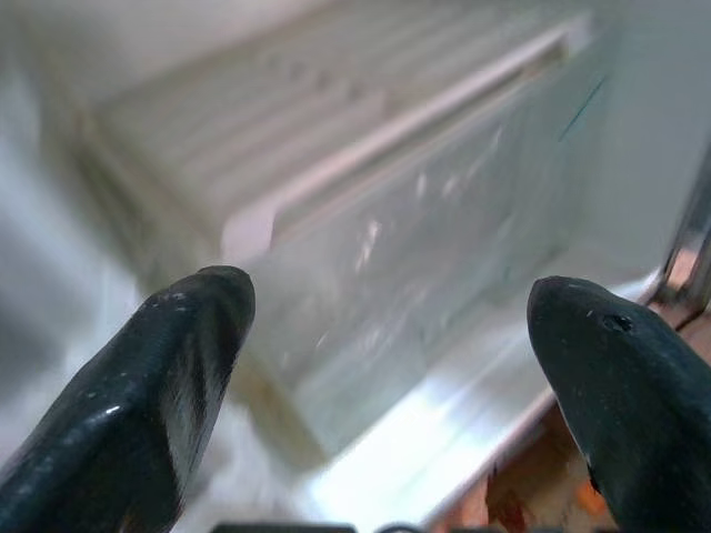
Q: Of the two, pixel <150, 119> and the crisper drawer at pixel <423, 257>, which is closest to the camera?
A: pixel <150, 119>
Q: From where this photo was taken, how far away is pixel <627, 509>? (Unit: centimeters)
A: 7
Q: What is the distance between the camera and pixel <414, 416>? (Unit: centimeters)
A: 36
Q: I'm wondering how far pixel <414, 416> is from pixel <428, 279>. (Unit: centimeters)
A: 12
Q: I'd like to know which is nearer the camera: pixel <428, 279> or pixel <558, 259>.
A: pixel <428, 279>
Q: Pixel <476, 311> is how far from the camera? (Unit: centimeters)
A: 41
